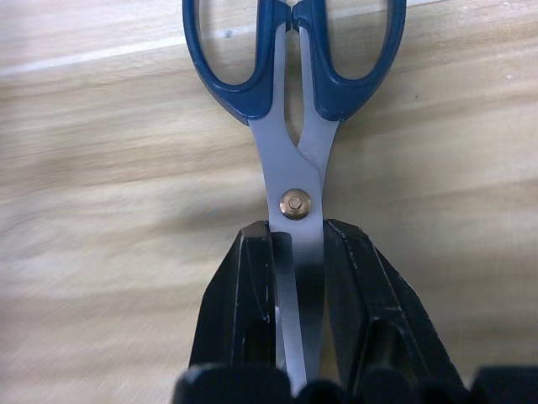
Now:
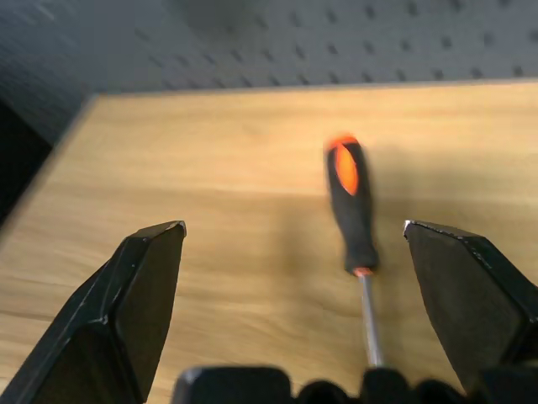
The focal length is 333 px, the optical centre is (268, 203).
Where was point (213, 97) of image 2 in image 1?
out of view
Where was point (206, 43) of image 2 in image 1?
out of view
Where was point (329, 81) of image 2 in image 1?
out of view
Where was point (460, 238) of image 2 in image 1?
on the gripper
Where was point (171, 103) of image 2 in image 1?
out of view
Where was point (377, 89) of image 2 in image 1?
out of view
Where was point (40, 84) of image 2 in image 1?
out of view
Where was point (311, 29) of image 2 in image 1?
out of view
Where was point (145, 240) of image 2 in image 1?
on the gripper
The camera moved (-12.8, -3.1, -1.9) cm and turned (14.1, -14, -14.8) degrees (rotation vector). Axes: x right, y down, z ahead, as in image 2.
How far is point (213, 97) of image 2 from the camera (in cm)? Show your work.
Match in image 1: out of view, so can't triangulate
Depth ≈ 27.0 cm
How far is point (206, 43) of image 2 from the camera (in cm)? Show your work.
Match in image 1: out of view, so can't triangulate
Depth ≈ 24.3 cm
